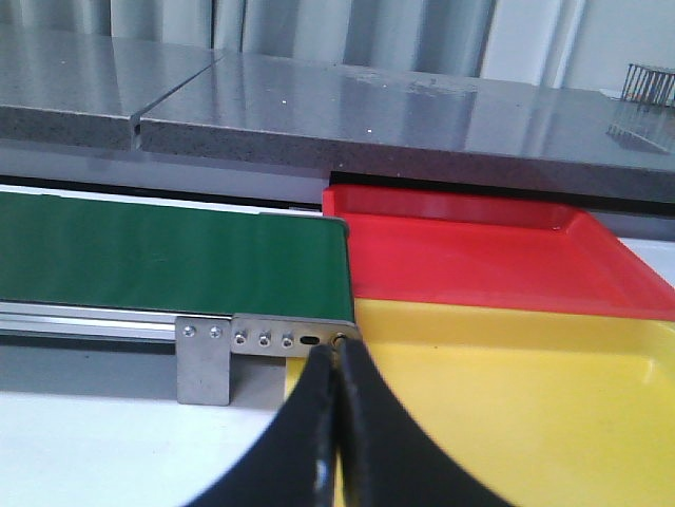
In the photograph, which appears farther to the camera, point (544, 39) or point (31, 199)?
point (544, 39)

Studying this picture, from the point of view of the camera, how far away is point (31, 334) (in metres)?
0.321

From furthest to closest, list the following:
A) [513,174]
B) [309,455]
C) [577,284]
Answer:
[513,174], [577,284], [309,455]

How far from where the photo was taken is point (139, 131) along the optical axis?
0.590 m

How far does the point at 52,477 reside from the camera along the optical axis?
28.8 cm

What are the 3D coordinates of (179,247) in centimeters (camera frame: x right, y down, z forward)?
(-11.5, 0.5, 38.7)

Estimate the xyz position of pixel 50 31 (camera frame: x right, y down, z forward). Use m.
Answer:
(-0.586, -0.433, 1.081)

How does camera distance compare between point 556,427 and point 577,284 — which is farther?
point 577,284

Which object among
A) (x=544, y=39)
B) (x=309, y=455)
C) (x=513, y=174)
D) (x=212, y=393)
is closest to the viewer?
(x=309, y=455)

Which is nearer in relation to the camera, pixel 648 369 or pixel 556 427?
pixel 556 427

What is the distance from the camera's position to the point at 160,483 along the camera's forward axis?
0.292m

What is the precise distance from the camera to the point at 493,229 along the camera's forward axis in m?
0.640

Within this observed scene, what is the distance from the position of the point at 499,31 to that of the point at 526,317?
2.956ft

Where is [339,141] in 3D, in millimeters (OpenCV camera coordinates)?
(6, -114, 593)

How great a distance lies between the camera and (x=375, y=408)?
0.086 metres

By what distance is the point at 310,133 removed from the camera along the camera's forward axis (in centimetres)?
60.5

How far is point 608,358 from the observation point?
1.415ft

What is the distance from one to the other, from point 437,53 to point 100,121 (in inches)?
33.12

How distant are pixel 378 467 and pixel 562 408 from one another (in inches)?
13.89

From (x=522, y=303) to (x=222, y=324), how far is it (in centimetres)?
25.2

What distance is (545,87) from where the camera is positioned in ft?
3.776

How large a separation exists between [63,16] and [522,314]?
116.3cm

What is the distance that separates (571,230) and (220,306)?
47.6 cm
